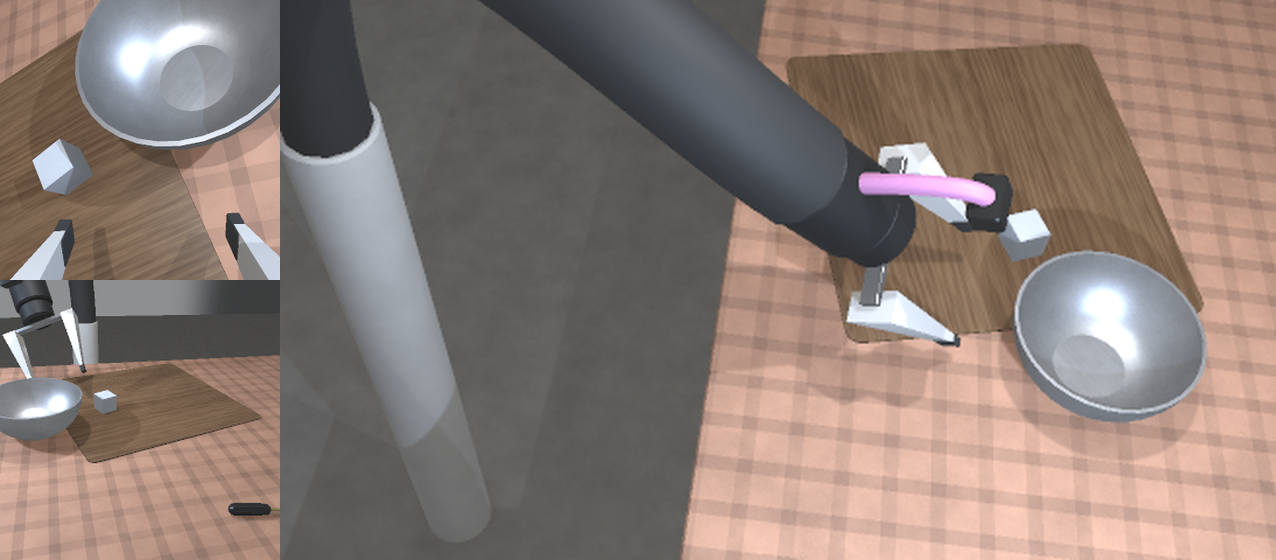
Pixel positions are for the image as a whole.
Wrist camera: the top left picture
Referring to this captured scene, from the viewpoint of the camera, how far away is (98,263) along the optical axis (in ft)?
0.706

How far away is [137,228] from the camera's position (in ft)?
0.693

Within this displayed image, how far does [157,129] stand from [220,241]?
0.090 metres

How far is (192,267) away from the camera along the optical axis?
0.618ft

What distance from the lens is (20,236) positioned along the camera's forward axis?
25.1 cm

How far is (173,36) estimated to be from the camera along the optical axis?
0.799 ft

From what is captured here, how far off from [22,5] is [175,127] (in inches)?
11.30

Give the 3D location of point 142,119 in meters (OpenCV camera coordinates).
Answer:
(0.003, -0.016, 0.219)

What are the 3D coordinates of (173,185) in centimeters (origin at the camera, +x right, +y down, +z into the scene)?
(2.6, 3.4, 21.1)

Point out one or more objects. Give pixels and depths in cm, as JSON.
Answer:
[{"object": "cube", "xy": [62, 167], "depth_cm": 21.9}, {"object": "bowl", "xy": [194, 43], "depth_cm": 23.7}]

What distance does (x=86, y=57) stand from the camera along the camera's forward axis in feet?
0.700

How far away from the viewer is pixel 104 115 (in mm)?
196

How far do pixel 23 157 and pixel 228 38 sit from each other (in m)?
0.217

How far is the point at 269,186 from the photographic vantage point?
0.187m
